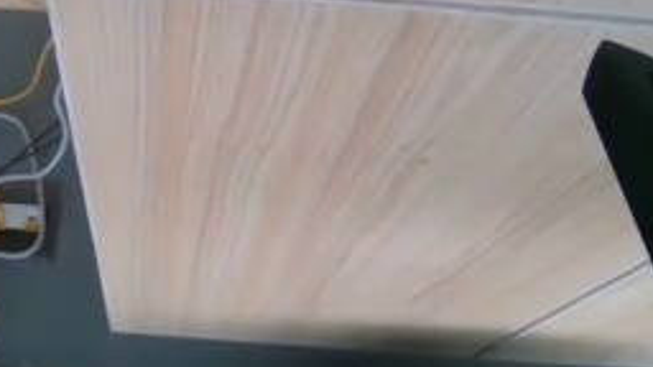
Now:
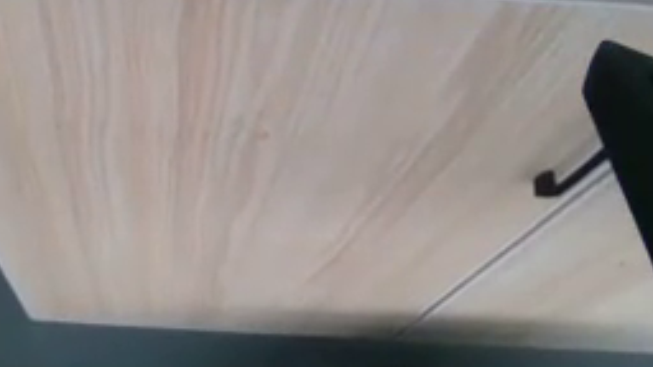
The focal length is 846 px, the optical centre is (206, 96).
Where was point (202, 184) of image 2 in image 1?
[342, 206]
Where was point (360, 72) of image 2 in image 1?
[547, 102]
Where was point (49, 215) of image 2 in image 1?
[175, 233]
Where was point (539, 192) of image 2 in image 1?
out of view
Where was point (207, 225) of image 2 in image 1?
[330, 244]
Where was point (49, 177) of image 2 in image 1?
[189, 196]
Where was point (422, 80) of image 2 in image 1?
hidden
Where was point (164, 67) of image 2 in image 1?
[351, 94]
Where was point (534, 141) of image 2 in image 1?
out of view
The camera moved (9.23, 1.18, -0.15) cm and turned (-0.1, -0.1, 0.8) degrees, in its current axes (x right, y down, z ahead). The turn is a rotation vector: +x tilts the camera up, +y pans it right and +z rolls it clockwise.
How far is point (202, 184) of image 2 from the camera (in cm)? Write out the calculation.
Same point in image 1: (342, 206)
Lens distortion: small
With the camera's turn undone = (342, 206) rotated by (0.1, 0.1, -0.8) degrees = (345, 203)
Parallax in x = 345 - 202 = 143 px
Pixels from centre = 345 - 206 = 139 px
Depth = (focal length * move right - pixels from centre * move ahead) / parallax = (846 * 9.23 - 139 * (-0.15)) / 143 = (7808.58 - (-20.85)) / 143 = 7829.43 / 143 = 54.8 cm
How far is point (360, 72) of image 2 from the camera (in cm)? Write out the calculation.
Same point in image 1: (547, 102)
Lens distortion: small
With the camera's turn undone = (547, 102) rotated by (0.1, 0.1, -0.8) degrees = (549, 96)
Parallax in x = 549 - 360 = 189 px
Pixels from centre = 549 - 206 = 343 px
Depth = (focal length * move right - pixels from centre * move ahead) / parallax = (846 * 9.23 - 343 * (-0.15)) / 189 = (7808.58 - (-51.45)) / 189 = 7860.03 / 189 = 41.6 cm
